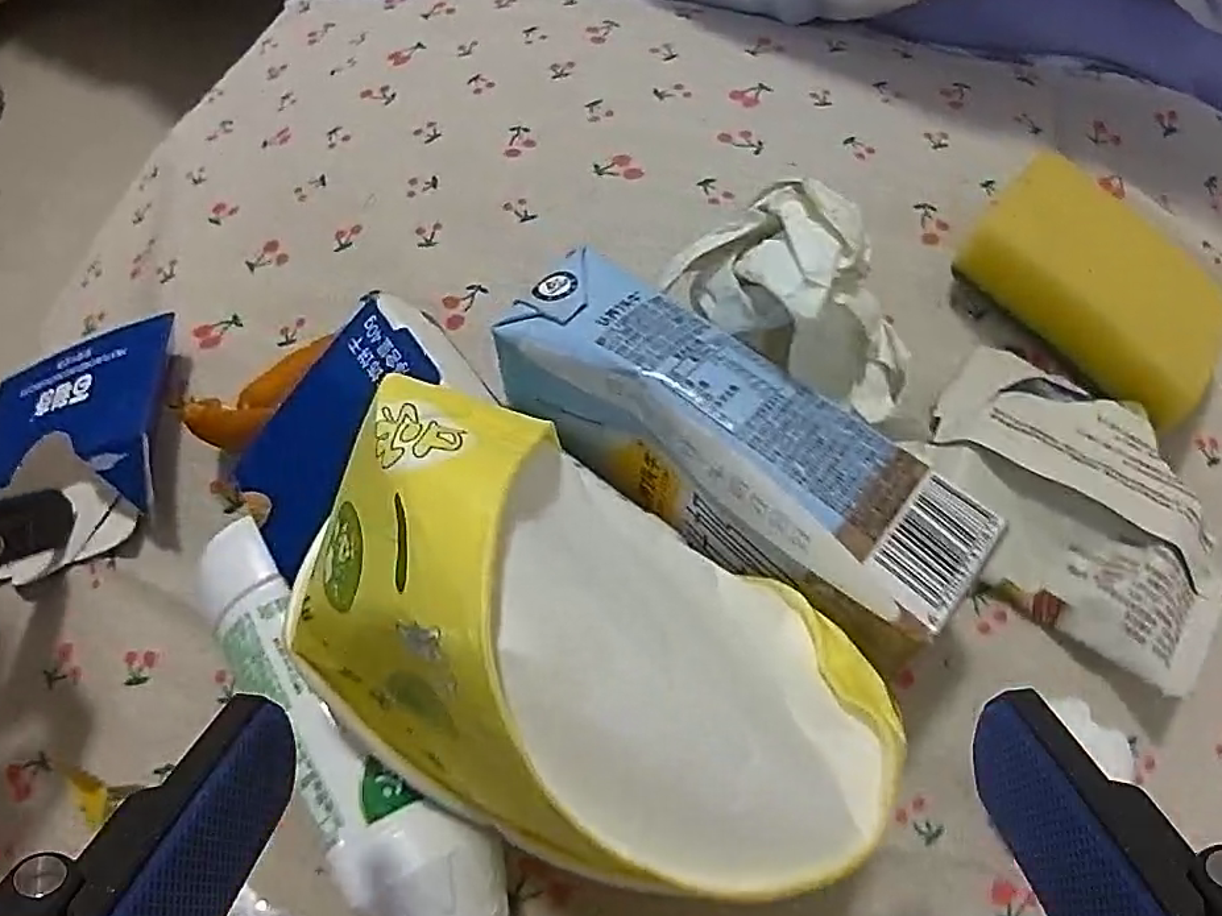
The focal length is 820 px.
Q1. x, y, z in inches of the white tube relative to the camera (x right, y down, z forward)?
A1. (-2.4, 2.1, 6.0)

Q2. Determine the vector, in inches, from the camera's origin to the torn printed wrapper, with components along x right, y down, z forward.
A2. (4.7, 0.5, 7.5)

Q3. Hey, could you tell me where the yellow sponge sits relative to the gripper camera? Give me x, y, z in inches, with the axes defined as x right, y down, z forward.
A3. (5.2, -2.0, 8.2)

